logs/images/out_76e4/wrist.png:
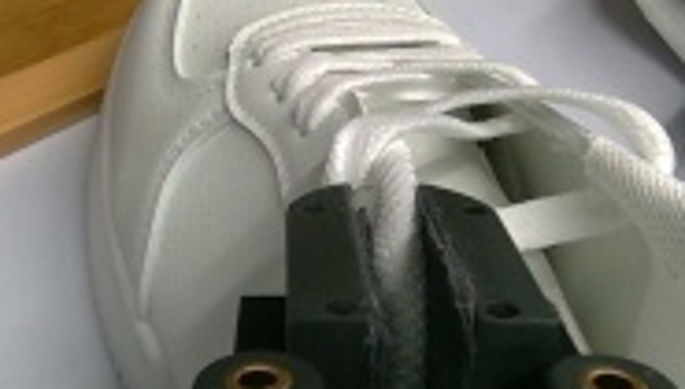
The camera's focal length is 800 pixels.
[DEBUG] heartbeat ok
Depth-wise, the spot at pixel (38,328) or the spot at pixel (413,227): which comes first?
spot at pixel (413,227)
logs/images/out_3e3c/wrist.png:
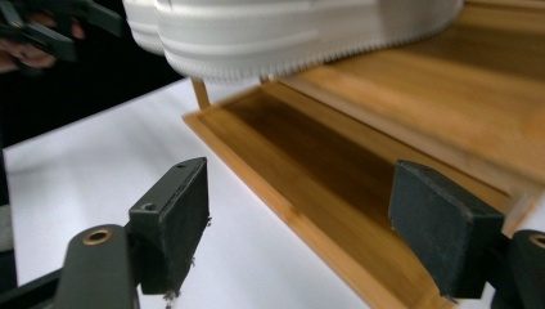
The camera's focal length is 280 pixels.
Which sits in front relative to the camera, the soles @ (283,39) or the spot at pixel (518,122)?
spot at pixel (518,122)
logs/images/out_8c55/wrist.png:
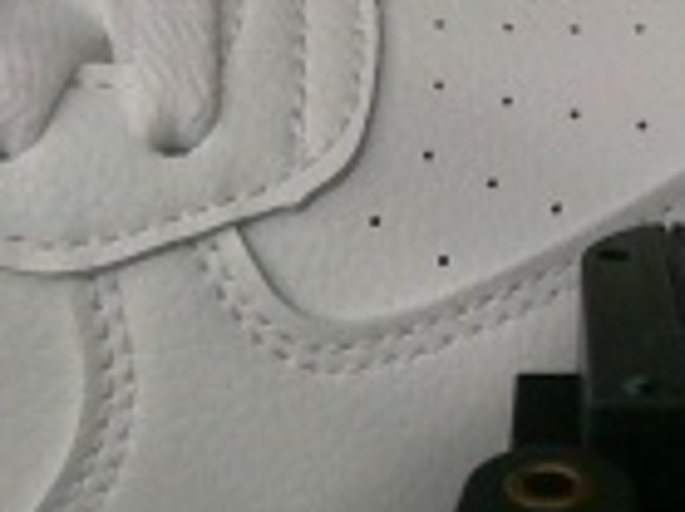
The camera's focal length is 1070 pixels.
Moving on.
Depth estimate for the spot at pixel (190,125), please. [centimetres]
10.9
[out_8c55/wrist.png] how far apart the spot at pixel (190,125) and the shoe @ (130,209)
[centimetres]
1.1
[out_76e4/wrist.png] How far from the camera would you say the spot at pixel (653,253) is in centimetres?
11.2
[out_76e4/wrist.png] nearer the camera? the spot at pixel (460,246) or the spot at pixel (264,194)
spot at pixel (460,246)
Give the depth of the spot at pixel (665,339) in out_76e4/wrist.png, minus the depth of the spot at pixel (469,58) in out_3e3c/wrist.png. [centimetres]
-6.3
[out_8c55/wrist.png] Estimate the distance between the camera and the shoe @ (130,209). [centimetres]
11.3
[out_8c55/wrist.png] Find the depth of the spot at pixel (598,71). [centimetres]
11.7
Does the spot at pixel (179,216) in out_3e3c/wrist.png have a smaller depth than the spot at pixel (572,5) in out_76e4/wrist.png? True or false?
true
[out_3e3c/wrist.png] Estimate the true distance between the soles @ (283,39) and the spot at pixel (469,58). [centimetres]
11.9
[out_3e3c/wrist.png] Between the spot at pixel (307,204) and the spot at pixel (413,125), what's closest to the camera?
spot at pixel (413,125)
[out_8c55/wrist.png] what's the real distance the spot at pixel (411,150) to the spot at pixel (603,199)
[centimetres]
2.1
